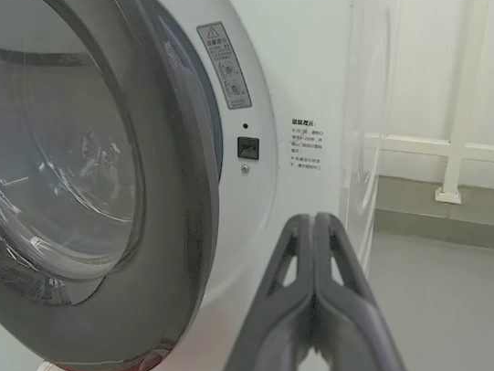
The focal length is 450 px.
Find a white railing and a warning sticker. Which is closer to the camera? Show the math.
White railing: pixel (458, 151), depth ≈ 116.5 cm
Warning sticker: pixel (211, 32), depth ≈ 41.0 cm
Depths: 41.0 < 116.5
Closer to the camera: warning sticker
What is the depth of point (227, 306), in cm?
48.3
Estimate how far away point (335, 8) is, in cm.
35.9
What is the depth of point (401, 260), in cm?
110.6
